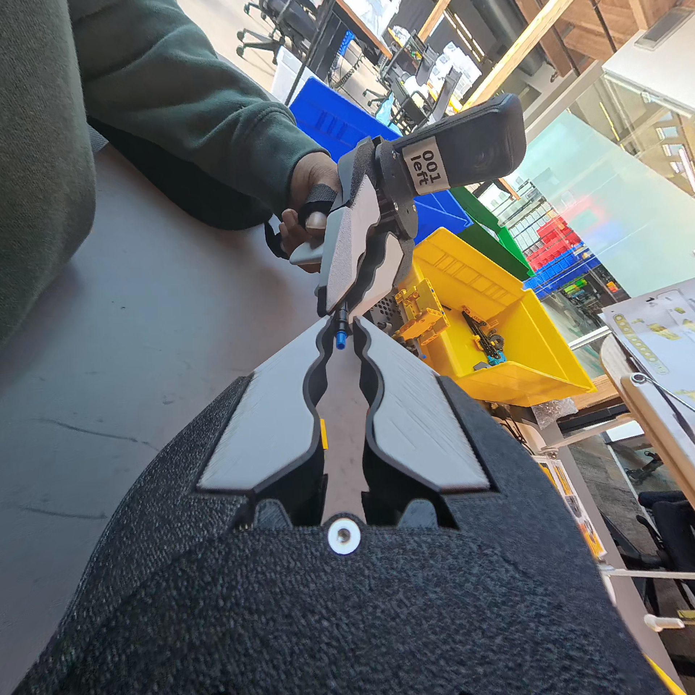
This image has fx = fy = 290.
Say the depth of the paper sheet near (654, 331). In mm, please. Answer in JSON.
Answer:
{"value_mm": 328}
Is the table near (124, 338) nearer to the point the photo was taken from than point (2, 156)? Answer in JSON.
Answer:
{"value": false}
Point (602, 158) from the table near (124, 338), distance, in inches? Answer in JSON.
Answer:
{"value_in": 231.4}
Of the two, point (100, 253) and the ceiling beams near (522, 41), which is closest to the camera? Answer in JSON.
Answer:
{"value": "point (100, 253)"}
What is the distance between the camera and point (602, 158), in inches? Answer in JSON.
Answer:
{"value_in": 157.6}
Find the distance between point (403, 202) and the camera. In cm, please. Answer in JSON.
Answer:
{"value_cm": 22.5}
